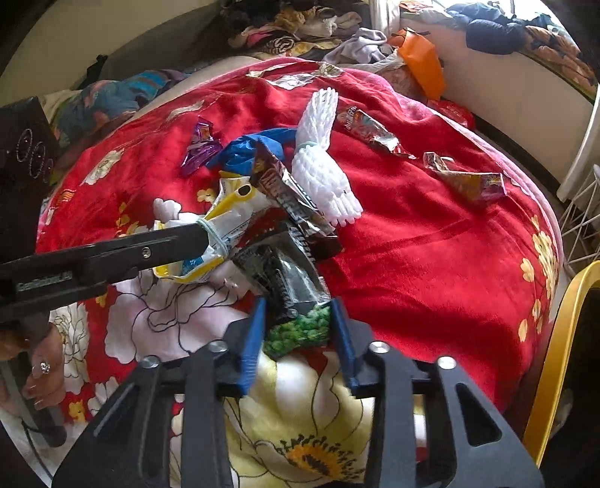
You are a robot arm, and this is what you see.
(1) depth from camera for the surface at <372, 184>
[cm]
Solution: 16.3 centimeters.
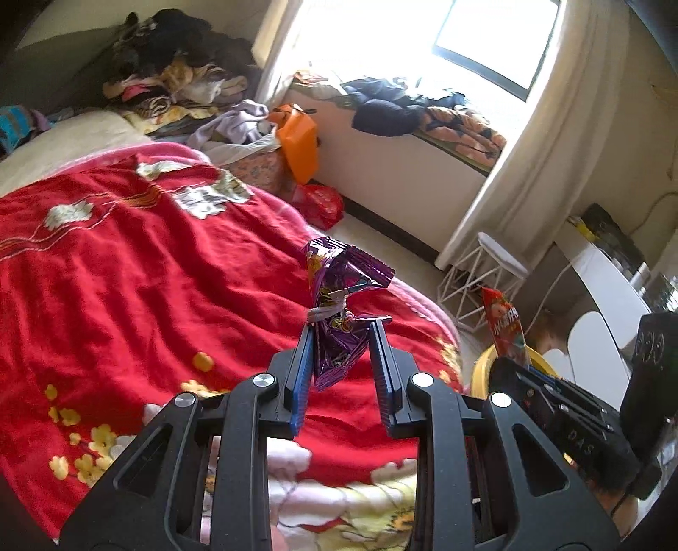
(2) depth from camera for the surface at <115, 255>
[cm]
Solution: 22.8 centimeters.
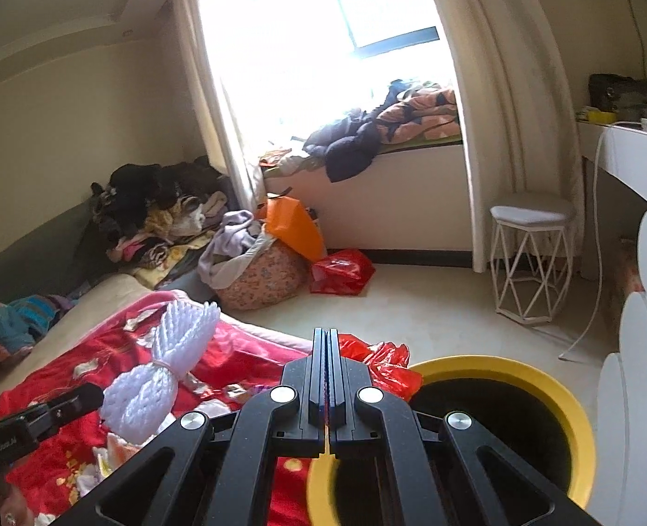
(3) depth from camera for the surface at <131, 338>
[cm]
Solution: 54.7 centimeters.
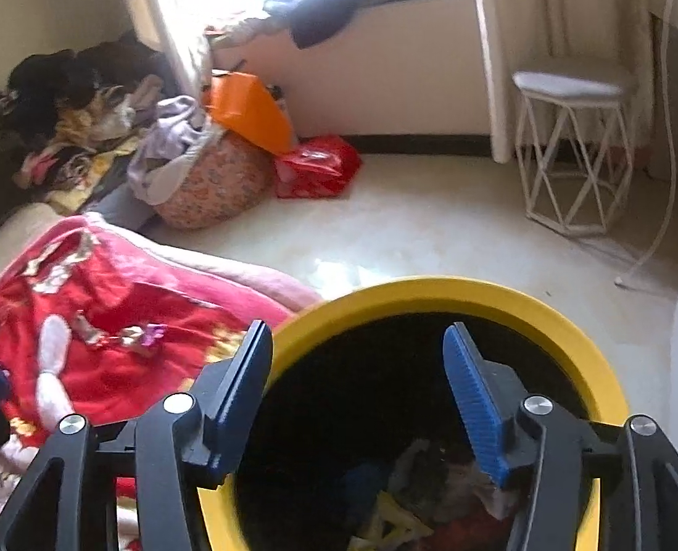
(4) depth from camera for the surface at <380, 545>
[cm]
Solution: 29.8 centimeters.
